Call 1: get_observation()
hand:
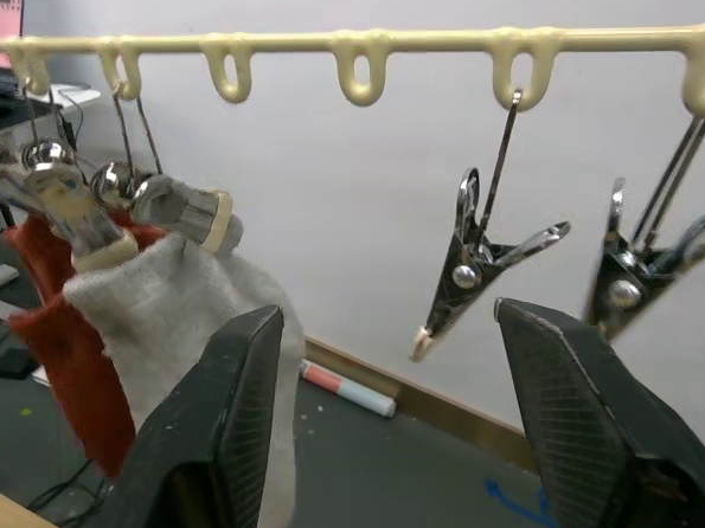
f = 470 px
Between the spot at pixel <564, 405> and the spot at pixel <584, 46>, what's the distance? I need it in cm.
10 centimetres
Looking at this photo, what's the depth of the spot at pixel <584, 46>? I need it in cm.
12 centimetres
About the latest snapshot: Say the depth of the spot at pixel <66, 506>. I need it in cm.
87 centimetres
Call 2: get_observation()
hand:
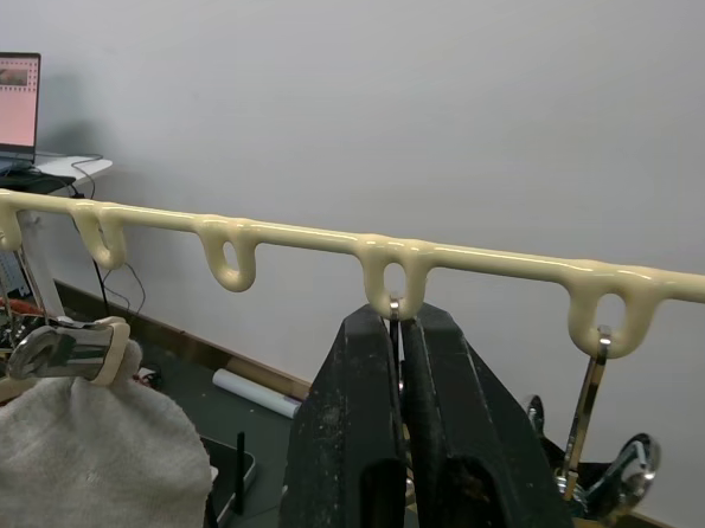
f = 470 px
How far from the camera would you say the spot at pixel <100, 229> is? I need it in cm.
12 centimetres
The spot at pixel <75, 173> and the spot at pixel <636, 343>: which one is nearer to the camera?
the spot at pixel <636, 343>
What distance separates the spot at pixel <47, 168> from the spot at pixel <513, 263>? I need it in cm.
113 centimetres
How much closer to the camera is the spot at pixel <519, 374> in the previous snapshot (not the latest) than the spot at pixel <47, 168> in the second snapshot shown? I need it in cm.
88 centimetres
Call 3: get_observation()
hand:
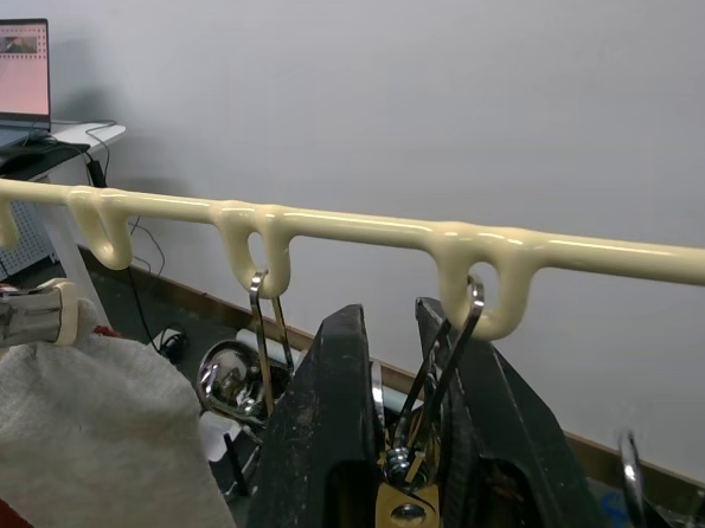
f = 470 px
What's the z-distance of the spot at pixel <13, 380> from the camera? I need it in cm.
16 centimetres
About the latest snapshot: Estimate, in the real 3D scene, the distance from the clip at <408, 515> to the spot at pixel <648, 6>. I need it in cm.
70 centimetres
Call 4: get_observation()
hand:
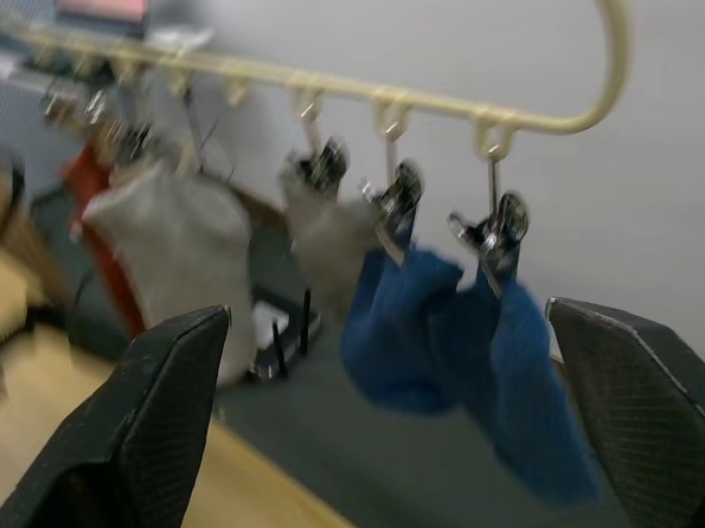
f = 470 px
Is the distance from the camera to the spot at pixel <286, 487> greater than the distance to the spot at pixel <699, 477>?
yes
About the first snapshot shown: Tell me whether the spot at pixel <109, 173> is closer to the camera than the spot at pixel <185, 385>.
no
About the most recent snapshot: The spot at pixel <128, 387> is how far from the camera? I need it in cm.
7 centimetres
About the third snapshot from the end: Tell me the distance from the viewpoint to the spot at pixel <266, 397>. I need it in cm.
116 centimetres
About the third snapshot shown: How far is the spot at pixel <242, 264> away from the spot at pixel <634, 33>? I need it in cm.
68 centimetres
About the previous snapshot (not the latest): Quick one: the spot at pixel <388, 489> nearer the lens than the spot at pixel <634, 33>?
yes
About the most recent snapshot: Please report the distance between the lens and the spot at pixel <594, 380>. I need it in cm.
9 centimetres
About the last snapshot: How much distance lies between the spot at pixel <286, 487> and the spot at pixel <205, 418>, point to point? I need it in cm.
30 centimetres
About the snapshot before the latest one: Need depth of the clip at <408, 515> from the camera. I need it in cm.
7 centimetres
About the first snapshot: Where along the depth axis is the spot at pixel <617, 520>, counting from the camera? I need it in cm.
6 centimetres
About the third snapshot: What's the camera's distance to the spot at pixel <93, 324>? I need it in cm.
18 centimetres
